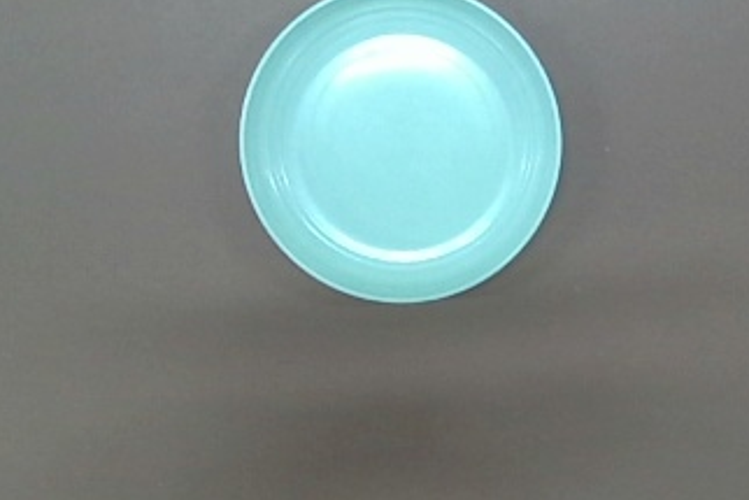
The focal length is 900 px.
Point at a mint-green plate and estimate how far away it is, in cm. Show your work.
Pixel: (398, 112)
Opposite edges: (240, 141), (559, 141)
Apparent span = 559 − 240 = 319 px
Actual span ≈ 19.6 cm
Distance from the camera = focal length × actual span / apparent span = 900 × 19.6 / 319 = 55.3 cm
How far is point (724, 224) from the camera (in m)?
0.586
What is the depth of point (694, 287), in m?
0.592
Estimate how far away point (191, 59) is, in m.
0.570
